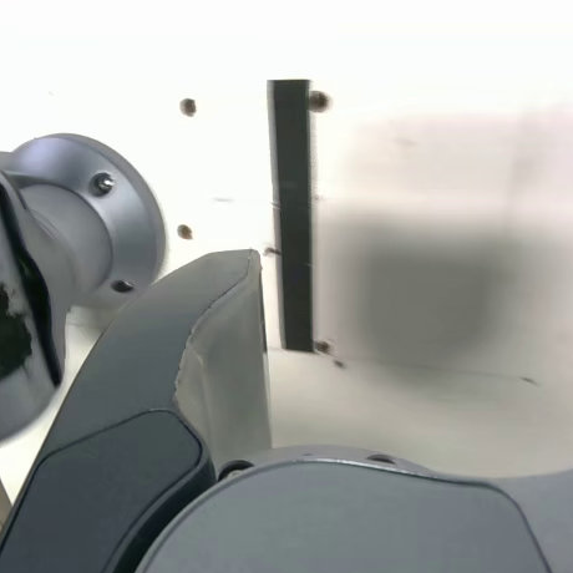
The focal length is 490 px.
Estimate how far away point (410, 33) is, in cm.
19.8
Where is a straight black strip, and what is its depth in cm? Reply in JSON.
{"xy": [289, 117], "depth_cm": 22.7}
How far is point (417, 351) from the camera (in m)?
0.270
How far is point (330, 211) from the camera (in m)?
0.244
